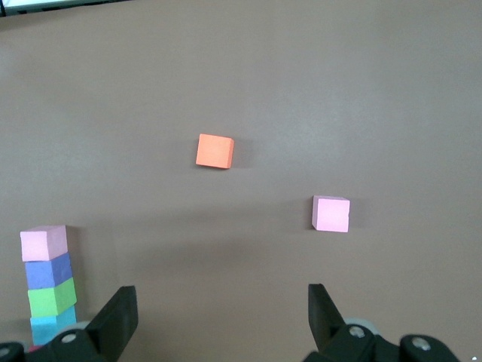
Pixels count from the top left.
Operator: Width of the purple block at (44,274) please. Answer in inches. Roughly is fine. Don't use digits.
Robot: Two inches
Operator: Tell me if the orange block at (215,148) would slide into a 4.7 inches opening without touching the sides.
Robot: Yep
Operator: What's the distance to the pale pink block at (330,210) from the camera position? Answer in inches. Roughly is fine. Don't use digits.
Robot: Twenty-two inches
